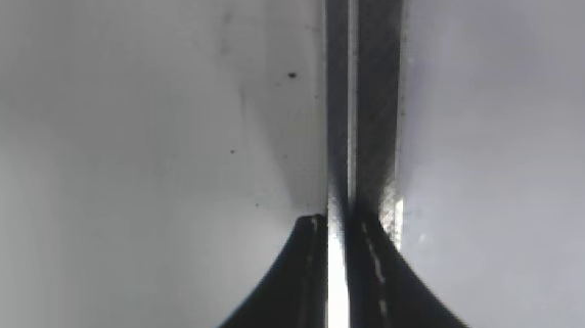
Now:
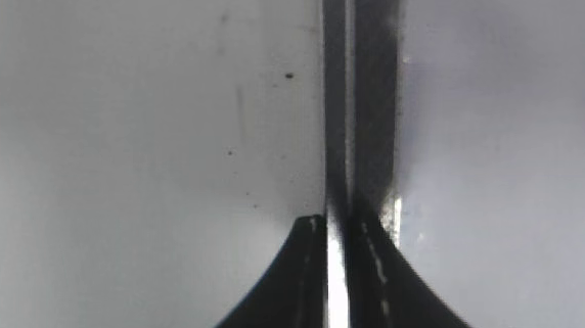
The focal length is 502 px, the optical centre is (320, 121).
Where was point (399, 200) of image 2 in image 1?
[401, 201]
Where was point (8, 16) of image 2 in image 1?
[18, 14]
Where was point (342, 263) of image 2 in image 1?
[342, 263]
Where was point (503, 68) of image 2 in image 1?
[507, 70]
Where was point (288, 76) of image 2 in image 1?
[291, 75]
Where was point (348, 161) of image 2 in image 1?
[350, 162]
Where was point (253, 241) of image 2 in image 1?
[255, 240]
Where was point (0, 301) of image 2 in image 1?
[7, 295]
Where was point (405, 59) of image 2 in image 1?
[408, 60]
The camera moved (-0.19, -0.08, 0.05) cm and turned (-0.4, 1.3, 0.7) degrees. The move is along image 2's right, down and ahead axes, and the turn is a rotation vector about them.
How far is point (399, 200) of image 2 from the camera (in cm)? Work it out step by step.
Match in image 1: (401, 201)
Lens distortion: small
Without the rotation = (401, 201) rotated by (0.4, -1.3, -0.7) degrees = (390, 196)
Shift in x = 390 - 399 = -9 px, too small to triangulate
Depth by eye ≈ 11.8 cm
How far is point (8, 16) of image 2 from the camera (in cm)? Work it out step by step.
Match in image 1: (18, 14)
Lens distortion: small
Without the rotation = (18, 14) rotated by (0.4, -1.3, -0.7) degrees = (0, 13)
Shift in x = 0 - 8 = -8 px, too small to triangulate
Depth by eye ≈ 10.3 cm
